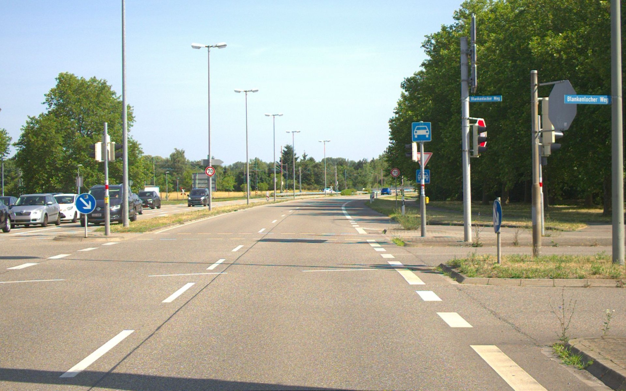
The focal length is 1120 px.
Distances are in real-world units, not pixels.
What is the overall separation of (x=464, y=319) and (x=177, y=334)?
3.63 metres

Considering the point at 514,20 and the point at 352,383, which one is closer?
the point at 352,383

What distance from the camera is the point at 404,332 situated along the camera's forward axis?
12.1 m

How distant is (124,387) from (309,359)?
6.90ft

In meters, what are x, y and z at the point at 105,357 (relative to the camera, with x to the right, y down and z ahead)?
(-1.86, 1.50, 10.11)

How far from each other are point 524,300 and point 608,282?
2.34 meters

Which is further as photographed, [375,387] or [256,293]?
[256,293]

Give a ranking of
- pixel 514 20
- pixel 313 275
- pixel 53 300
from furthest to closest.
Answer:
pixel 514 20 > pixel 313 275 > pixel 53 300

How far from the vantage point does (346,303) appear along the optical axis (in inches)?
592

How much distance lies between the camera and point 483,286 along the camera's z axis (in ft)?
57.8

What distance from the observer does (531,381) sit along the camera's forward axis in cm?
908

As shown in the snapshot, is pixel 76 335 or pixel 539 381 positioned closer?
pixel 539 381

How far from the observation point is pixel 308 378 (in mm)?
9104

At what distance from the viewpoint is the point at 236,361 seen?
32.7 feet

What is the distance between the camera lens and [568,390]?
868 centimetres

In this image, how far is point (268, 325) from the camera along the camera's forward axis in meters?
12.6

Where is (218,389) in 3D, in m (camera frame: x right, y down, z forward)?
(-0.72, 1.52, 8.62)

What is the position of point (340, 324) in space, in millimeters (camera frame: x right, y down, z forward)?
(337, 1517, 12845)

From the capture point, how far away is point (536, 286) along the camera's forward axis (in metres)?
17.4

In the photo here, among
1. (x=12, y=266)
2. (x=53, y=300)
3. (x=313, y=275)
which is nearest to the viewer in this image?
(x=53, y=300)

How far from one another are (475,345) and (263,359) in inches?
92.2

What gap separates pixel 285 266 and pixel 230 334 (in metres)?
10.2

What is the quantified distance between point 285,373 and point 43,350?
2.69 m
